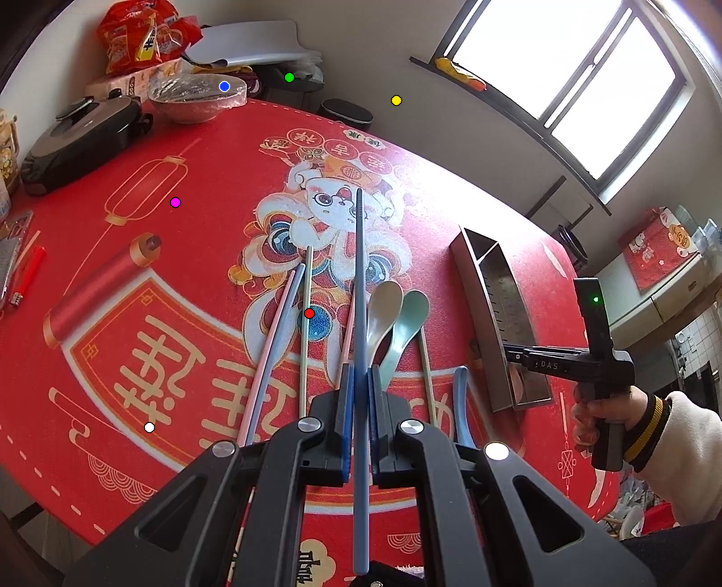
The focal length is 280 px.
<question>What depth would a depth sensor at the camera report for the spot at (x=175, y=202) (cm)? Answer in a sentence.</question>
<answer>Seen from the camera, the spot at (x=175, y=202) lies at a depth of 27.8 cm.</answer>
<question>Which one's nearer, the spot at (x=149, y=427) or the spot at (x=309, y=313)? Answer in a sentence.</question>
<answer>Measured from the camera, the closer of the spot at (x=149, y=427) and the spot at (x=309, y=313) is the spot at (x=149, y=427).</answer>
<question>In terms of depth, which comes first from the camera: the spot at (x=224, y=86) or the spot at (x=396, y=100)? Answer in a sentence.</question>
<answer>In the comparison between the spot at (x=224, y=86) and the spot at (x=396, y=100), the closer to the camera is the spot at (x=224, y=86).</answer>
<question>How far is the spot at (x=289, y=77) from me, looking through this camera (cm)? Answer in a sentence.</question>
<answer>The distance between the camera and the spot at (x=289, y=77) comes out to 75.7 cm.</answer>
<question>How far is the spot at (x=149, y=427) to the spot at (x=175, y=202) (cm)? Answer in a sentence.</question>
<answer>The spot at (x=149, y=427) and the spot at (x=175, y=202) are 26.2 cm apart.</answer>
